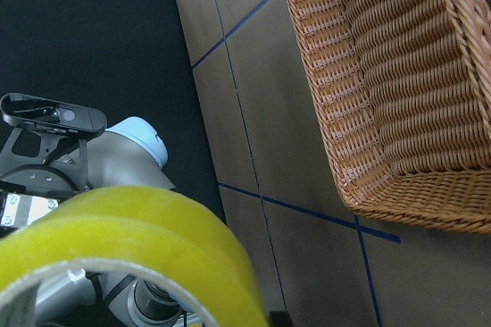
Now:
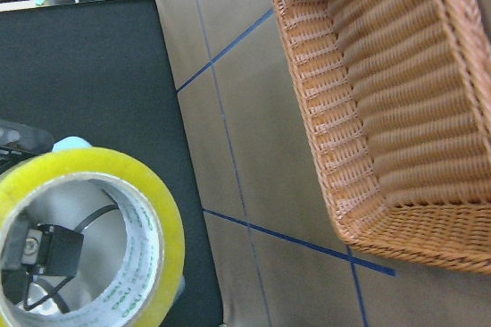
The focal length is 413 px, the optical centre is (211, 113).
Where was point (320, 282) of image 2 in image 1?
[328, 250]
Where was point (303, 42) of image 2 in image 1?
[311, 14]
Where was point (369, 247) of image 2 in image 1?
[372, 212]
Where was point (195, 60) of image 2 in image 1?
[209, 36]
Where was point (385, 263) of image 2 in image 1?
[390, 229]
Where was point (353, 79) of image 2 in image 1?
[360, 50]
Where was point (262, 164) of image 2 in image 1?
[274, 137]
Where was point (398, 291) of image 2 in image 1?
[402, 257]
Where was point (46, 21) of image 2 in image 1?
out of view
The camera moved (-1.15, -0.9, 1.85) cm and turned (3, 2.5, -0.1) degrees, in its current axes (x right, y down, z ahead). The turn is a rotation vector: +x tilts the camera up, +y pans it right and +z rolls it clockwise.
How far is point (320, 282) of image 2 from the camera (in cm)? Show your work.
In image 1: (328, 250)
Lens distortion: small
Without the rotation = (328, 250) rotated by (-3, -2.5, 0.1) degrees = (311, 273)
Disparity in x = 311 - 320 = -9 px, too small to triangulate
Depth ≈ 71.6 cm
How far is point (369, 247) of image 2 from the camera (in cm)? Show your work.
In image 1: (372, 212)
Lens distortion: small
Without the rotation = (372, 212) rotated by (-3, -2.5, 0.1) degrees = (353, 234)
Disparity in x = 353 - 369 = -16 px
Pixels from centre = 353 - 211 = 142 px
Depth = (focal length * move right - pixels from centre * move ahead) / disparity = (413 * (-1.15) - 142 * 1.85) / (-16) = (-474.95 - 262.7) / (-16) = -737.65 / (-16) = 46.1 cm
